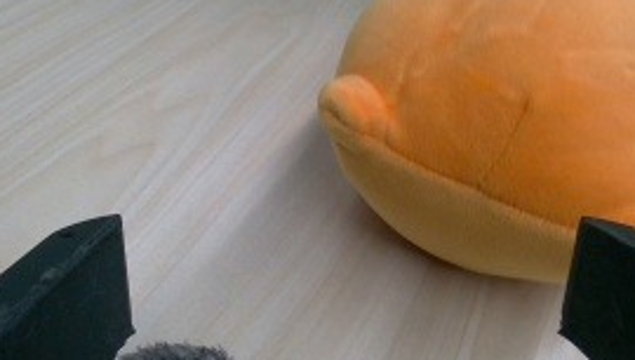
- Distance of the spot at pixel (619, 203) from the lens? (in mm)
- 135 millimetres
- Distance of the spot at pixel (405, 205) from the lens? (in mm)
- 161 millimetres
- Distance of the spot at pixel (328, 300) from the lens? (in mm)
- 186 millimetres
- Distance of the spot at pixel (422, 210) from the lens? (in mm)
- 158 millimetres
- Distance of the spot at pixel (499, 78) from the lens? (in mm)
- 140 millimetres
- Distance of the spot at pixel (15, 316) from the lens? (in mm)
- 62 millimetres
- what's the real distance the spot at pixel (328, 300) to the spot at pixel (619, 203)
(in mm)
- 98 millimetres
